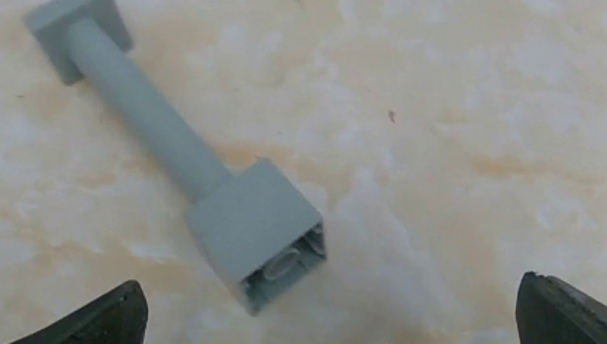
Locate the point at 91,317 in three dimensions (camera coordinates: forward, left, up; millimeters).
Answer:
(113, 36, -25)

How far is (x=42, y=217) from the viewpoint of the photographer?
0.233 meters

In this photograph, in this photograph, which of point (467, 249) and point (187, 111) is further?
point (187, 111)

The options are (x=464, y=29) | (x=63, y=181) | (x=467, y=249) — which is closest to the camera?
(x=467, y=249)

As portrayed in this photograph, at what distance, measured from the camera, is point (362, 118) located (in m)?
0.244

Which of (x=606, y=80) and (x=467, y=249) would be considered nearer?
(x=467, y=249)

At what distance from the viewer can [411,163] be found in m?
0.233

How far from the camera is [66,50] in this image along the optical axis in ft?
0.818

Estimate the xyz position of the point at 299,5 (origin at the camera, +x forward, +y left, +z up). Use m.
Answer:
(0.277, 0.001, 0.070)

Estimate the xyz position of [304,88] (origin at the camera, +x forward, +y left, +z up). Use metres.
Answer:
(0.254, -0.001, 0.032)

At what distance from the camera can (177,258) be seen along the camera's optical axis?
0.724ft

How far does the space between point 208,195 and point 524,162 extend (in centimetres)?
11.3

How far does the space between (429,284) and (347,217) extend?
3.7cm

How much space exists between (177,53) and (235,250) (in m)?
0.113

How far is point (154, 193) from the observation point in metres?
0.234

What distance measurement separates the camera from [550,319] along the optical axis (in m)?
0.127

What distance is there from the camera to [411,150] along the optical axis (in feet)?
0.773

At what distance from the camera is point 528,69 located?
0.251m

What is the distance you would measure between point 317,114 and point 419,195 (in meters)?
0.051

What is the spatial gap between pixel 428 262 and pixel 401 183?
0.104 ft

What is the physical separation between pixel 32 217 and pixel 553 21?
8.48 inches

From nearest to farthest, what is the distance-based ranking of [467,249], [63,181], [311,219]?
[311,219] < [467,249] < [63,181]
